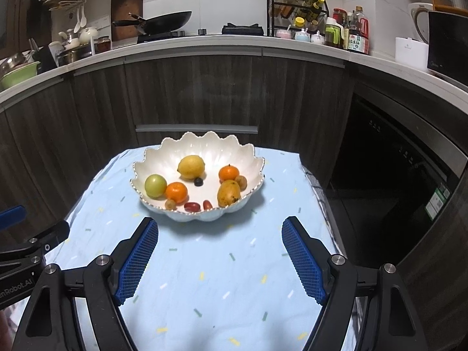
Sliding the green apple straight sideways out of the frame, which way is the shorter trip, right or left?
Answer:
left
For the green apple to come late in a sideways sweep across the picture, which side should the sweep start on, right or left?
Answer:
right
